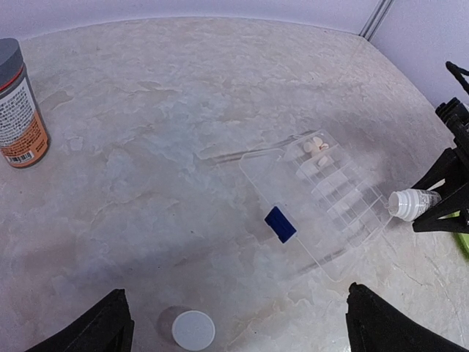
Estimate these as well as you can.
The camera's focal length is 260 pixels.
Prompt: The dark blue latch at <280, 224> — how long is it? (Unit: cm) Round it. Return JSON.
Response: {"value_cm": 3}

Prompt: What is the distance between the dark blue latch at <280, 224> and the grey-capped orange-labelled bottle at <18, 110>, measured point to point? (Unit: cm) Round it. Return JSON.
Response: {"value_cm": 22}

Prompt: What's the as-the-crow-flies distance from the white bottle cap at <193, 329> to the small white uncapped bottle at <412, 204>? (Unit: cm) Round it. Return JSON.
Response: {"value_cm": 22}

